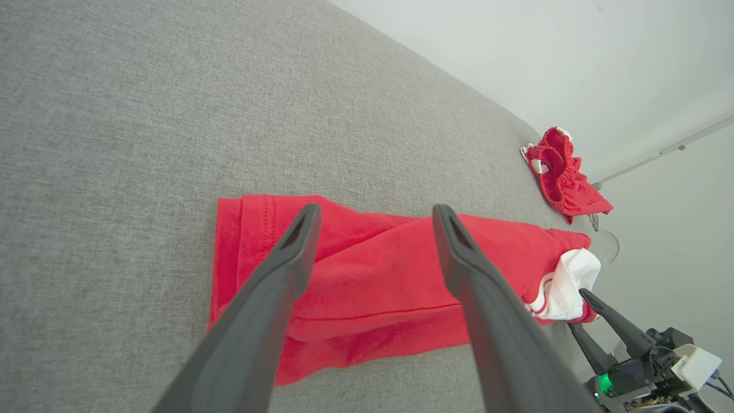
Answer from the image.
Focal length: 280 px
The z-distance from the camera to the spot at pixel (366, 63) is 309 mm.
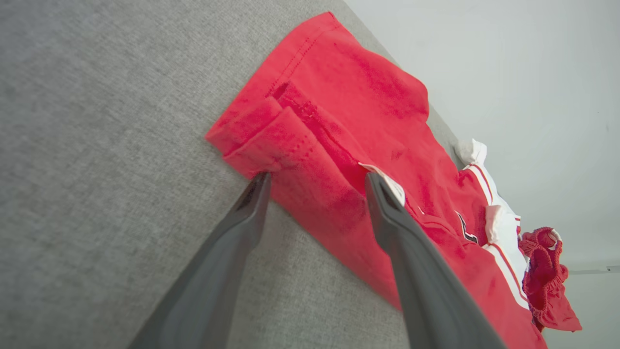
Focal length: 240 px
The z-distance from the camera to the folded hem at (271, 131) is 97 mm.
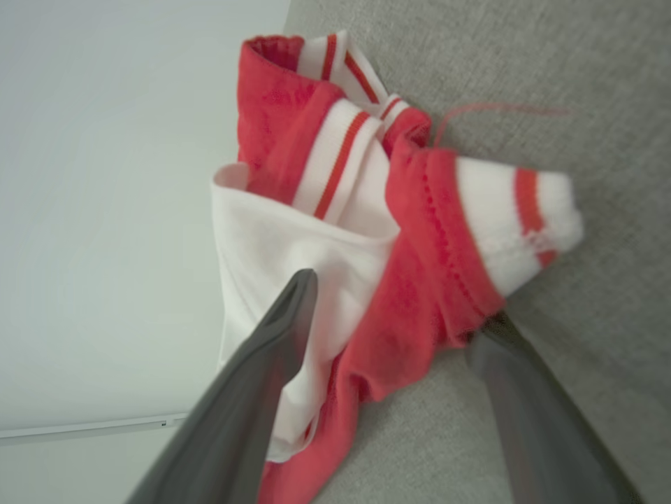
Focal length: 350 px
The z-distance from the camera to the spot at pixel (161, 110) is 567 mm.
